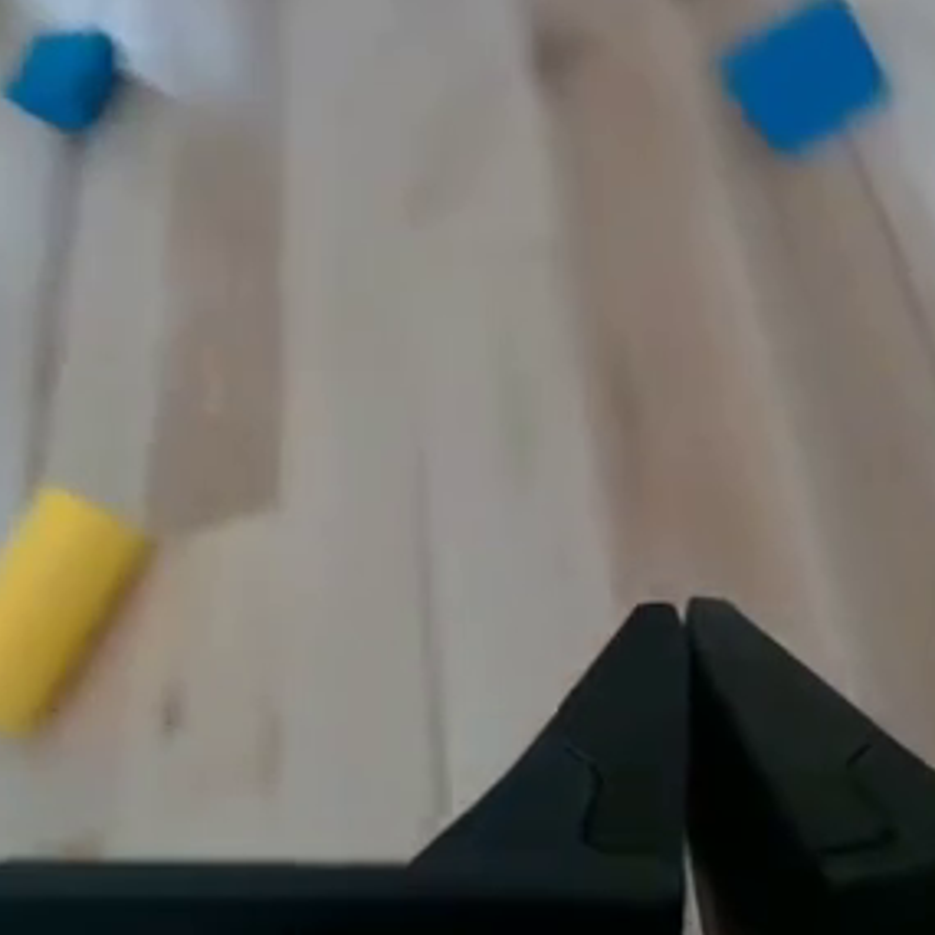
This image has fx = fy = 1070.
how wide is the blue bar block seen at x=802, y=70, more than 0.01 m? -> Yes.
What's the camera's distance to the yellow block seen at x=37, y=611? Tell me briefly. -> Close to 0.272 m.
